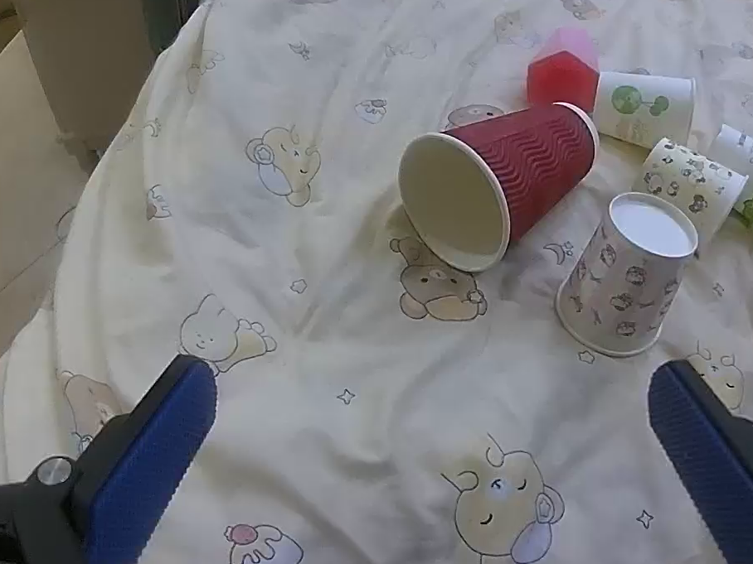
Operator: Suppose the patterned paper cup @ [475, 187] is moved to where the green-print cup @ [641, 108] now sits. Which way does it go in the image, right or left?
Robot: right
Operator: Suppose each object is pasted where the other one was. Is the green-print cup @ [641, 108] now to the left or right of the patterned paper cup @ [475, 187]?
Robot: left
